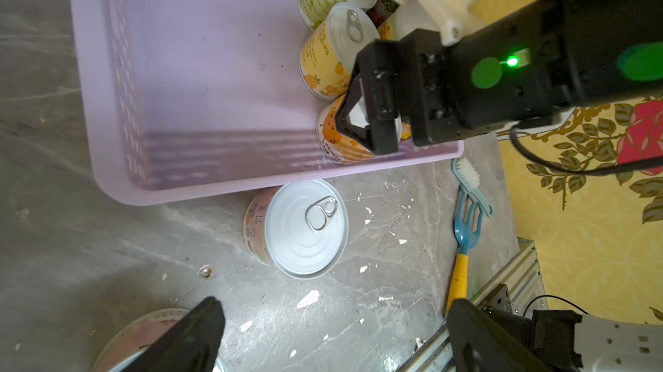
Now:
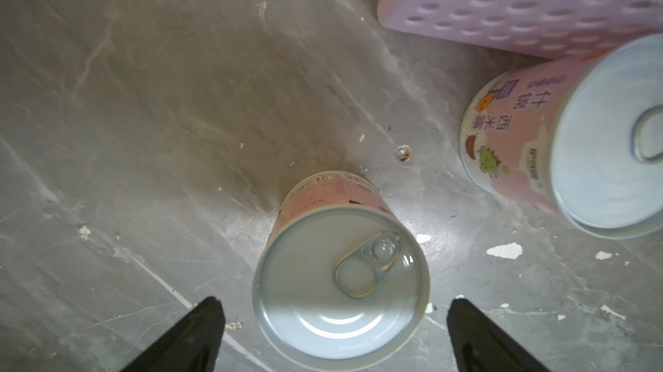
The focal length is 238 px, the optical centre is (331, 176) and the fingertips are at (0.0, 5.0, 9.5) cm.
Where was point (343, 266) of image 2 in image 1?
out of view
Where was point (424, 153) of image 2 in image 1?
[222, 264]
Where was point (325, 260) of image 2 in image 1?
out of view
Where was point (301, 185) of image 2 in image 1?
[106, 348]
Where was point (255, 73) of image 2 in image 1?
[25, 270]
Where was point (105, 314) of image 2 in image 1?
out of view
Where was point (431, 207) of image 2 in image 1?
[243, 299]
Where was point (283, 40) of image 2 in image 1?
[55, 232]
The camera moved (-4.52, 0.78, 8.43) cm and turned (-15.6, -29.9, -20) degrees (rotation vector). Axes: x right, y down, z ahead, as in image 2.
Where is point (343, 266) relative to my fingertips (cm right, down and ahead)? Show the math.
In image 1: out of view, so can't triangulate
Depth by eye ~ 10.1 cm
Right of the camera ~ 0.5 cm
Down from the camera ~ 3.6 cm
From the fingertips = (right, down, depth) - fingertips = (0.5, 3.6, 10.1) - (0.0, 5.0, 9.5) = (0.5, -1.4, 0.6) cm
Is that point where the fingertips would close? maybe
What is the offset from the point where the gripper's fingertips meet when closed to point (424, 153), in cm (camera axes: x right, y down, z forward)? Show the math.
In image 1: (222, 264)
Lens distortion: small
With the camera's turn undone = (222, 264) rotated by (15.6, 29.9, 20) degrees = (344, 174)
Parallax in x = 344 - 424 = -80 px
Pixels from centre = 344 - 331 = 13 px
Depth = (focal length * move right - pixels from centre * move ahead) / parallax = (238 * (-4.52) - 13 * 8.43) / (-80) = (-1075.76 - 109.59) / (-80) = -1185.35 / (-80) = 14.8 cm
Right of the camera = (x - centre x) * depth / focal length = (424 - 331) * 14.8 / 238 = 5.8 cm
Down from the camera = (y - centre y) * depth / focal length = (153 - 176) * 14.8 / 238 = -1.4 cm
From the fingertips = (right, down, depth) - fingertips = (5.8, -1.4, 14.8) - (0.0, 5.0, 9.5) = (5.8, -6.4, 5.3) cm
Is that point where the fingertips would close? no
